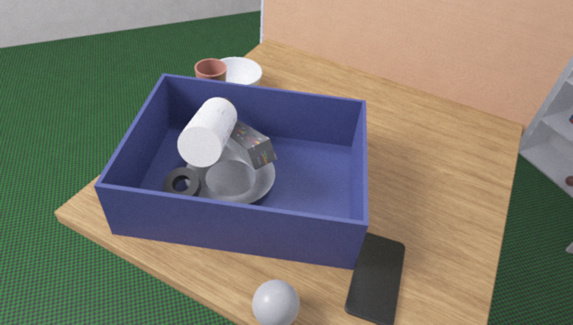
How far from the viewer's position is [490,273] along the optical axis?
2.256ft

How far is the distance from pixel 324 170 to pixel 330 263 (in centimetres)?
21.4

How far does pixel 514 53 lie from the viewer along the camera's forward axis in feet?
2.942

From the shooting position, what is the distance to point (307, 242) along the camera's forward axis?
0.635m

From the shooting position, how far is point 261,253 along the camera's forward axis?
2.205 ft

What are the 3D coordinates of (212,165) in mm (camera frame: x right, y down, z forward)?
(-143, 6, 805)

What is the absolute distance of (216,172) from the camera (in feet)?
2.600

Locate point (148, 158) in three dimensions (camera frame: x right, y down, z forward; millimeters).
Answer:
(-260, -8, 786)

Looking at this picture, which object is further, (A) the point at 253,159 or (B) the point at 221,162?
(B) the point at 221,162

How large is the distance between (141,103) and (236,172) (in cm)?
184.0

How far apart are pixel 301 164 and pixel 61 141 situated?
1803 mm

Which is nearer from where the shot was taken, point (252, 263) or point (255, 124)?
point (252, 263)

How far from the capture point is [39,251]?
67.38 inches

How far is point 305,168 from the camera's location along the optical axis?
82.4 cm

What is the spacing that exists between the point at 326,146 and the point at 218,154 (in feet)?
0.998

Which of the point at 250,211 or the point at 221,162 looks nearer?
the point at 250,211

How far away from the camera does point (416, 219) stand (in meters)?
0.757
